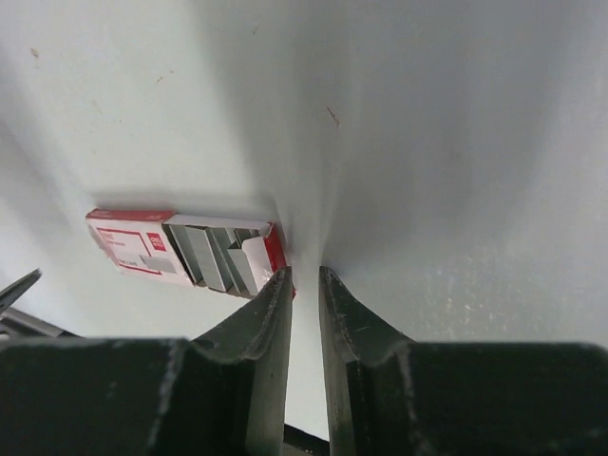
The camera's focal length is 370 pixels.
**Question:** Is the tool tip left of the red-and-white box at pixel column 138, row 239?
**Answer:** no

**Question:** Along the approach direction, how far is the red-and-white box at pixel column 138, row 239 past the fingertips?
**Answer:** about 2.9 cm

